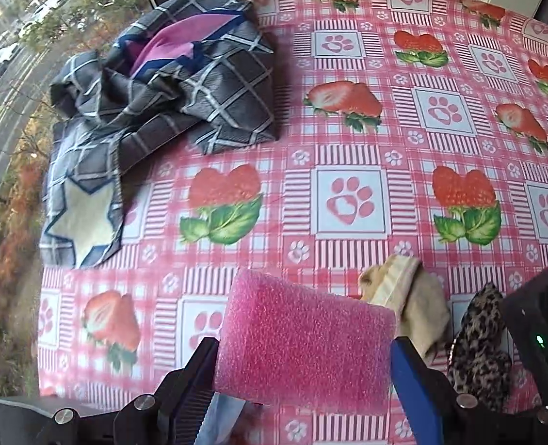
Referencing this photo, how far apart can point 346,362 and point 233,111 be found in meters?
0.256

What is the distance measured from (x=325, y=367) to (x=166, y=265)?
22.0cm

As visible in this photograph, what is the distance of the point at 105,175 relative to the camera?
291 mm

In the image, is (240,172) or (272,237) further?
(240,172)

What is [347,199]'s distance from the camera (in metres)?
0.270

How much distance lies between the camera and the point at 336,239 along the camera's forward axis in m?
0.260

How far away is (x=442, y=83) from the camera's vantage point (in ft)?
1.029

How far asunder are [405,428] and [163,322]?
0.240 metres

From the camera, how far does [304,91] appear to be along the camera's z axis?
1.093 feet

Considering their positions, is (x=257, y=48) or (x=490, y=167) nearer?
(x=490, y=167)

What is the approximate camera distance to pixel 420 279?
0.201m

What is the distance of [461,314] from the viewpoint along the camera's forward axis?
216 mm

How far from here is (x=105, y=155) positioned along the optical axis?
0.283 metres

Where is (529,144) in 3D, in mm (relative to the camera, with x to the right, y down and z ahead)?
(316, -116, 265)

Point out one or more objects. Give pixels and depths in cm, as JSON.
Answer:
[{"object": "pink foam sponge", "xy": [308, 338], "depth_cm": 10.0}]

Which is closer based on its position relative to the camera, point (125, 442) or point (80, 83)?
point (125, 442)

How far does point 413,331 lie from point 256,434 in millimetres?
158

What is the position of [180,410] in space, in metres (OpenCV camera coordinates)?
(-0.028, 0.051, 0.068)
